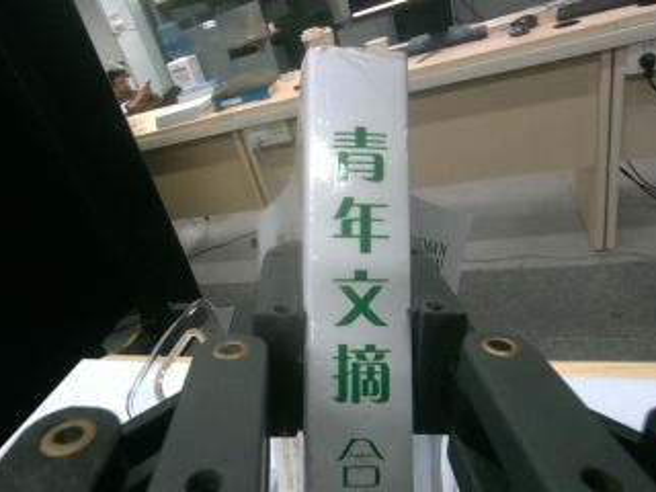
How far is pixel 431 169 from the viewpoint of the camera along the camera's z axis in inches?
60.40

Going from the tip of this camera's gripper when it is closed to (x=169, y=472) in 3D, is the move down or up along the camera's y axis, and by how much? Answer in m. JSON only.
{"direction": "down", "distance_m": 0.018}

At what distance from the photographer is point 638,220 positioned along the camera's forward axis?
5.419ft

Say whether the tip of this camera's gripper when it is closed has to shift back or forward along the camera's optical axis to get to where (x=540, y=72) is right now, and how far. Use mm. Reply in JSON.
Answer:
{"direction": "forward", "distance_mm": 1181}

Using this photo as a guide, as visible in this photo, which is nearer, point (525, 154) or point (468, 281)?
point (525, 154)

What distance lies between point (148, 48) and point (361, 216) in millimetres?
4920

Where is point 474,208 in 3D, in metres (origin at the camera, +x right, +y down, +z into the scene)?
(0.645, -0.168, 2.010)

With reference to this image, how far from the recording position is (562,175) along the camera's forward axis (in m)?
2.056

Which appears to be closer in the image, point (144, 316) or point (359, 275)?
point (359, 275)

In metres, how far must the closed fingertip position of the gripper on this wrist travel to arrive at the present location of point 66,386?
0.654

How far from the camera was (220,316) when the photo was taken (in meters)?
0.460

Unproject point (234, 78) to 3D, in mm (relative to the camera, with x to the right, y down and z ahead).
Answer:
(-365, -654, 1723)

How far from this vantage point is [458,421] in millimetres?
74

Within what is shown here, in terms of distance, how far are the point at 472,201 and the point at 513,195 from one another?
6.74 inches

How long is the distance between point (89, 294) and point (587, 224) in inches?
71.89

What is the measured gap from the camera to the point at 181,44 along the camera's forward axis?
4.421 m

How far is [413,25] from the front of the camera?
180.3cm

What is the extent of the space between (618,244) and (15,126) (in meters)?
2.006

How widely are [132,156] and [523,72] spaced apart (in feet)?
3.922

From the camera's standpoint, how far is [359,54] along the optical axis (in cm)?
8.5

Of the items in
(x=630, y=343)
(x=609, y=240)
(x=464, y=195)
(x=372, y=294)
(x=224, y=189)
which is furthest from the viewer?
(x=464, y=195)

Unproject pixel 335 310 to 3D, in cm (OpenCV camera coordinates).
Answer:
(0.1, 1.2, 8.0)

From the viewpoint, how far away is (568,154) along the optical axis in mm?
1410

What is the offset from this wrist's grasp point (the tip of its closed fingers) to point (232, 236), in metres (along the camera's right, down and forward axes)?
(-0.519, -0.057, 2.281)

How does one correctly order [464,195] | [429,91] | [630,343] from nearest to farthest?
1. [630,343]
2. [429,91]
3. [464,195]

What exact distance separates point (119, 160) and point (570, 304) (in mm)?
1465

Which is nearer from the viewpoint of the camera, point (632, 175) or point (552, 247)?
point (552, 247)
